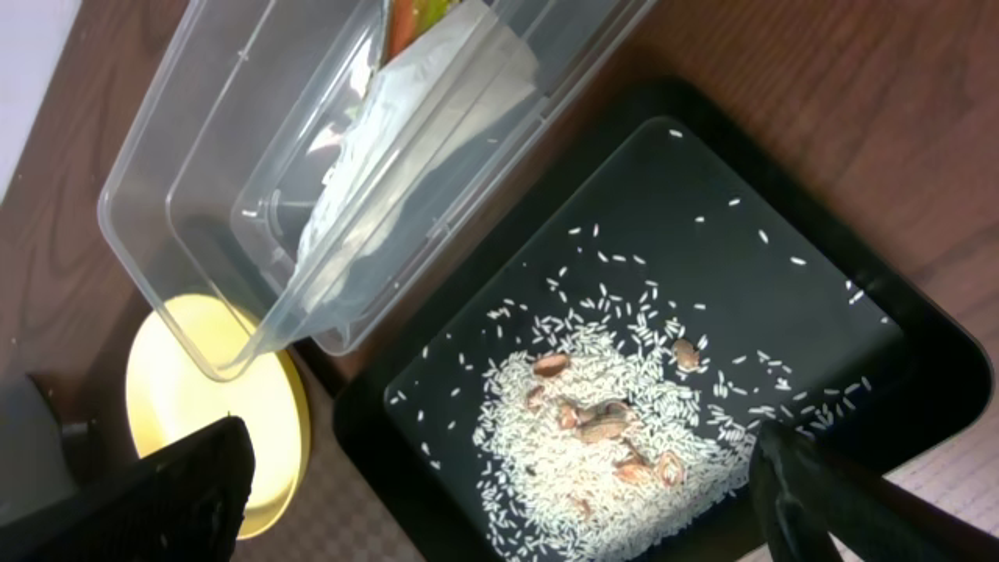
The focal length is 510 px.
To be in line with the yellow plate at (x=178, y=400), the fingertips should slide 0.26 meters left.
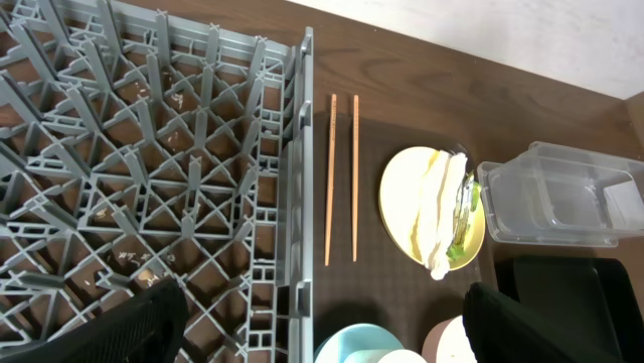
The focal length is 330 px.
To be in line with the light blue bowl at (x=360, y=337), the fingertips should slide 0.04 meters right.
